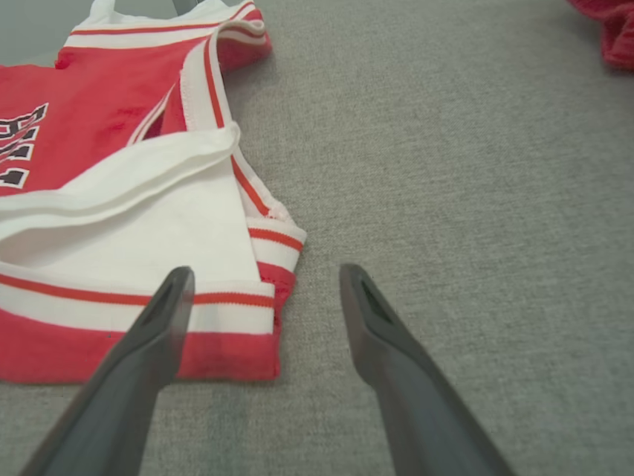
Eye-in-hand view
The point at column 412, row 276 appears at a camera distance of 13.1cm.
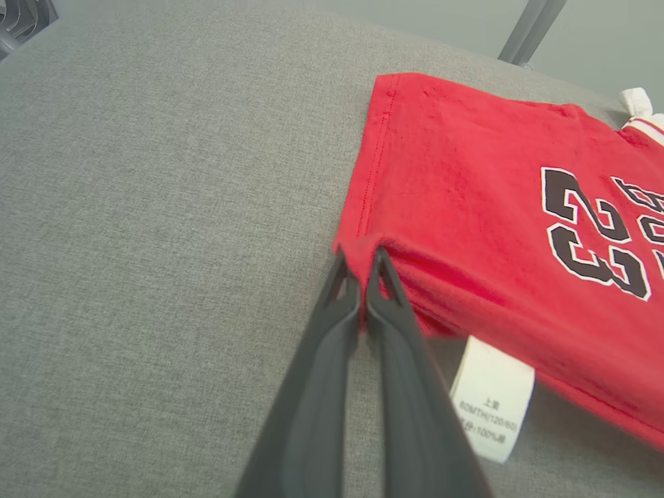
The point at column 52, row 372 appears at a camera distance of 16.4cm.
